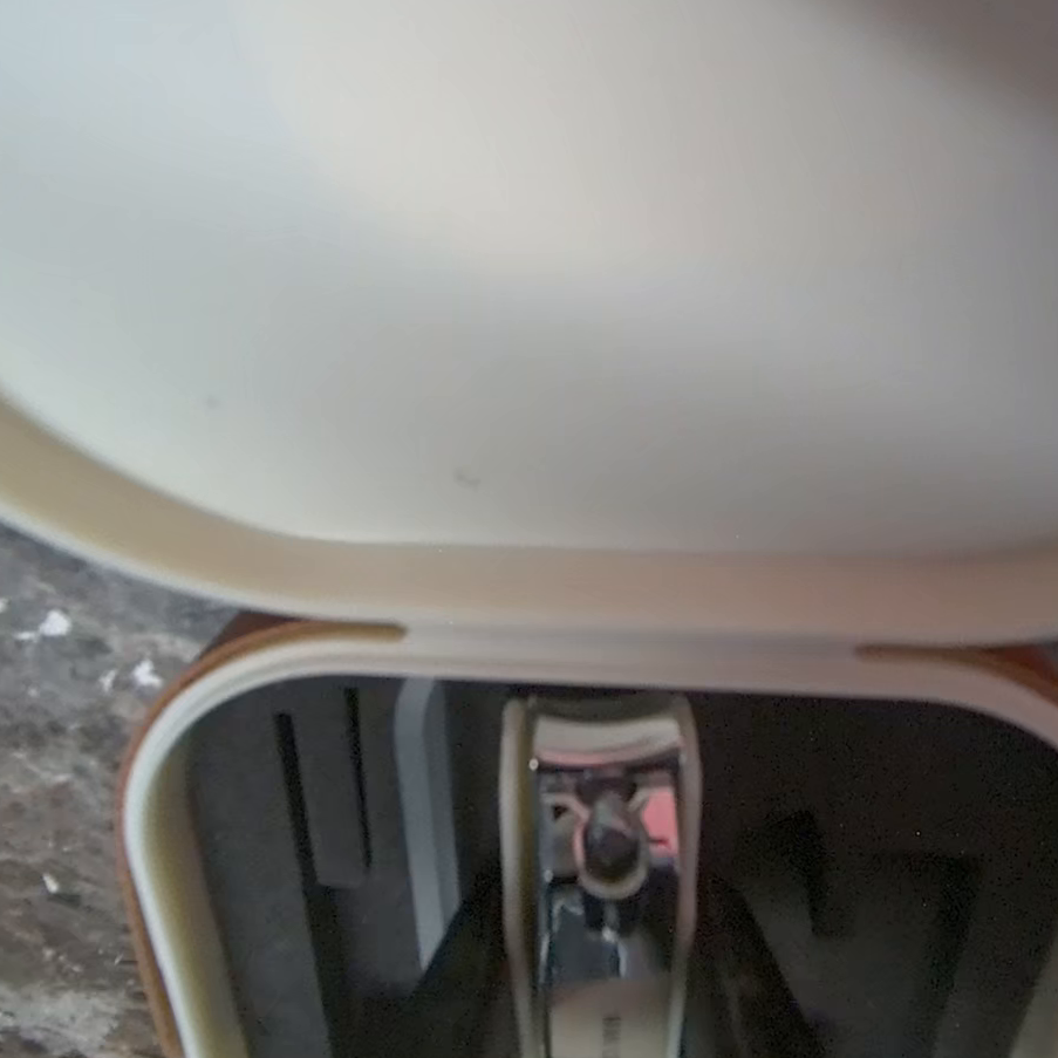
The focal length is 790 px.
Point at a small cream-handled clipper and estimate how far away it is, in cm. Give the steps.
Position in the image: (598, 764)
Edge pixels: (505, 931), (694, 931)
Size in the image = 694 - 505 = 189 px
Real size: about 1.9 cm
Distance from the camera = focal length * real size / size in the image = 790 * 1.9 / 189 = 7.9 cm
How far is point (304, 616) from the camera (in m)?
0.081
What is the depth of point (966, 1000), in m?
0.091
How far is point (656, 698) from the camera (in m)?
0.080
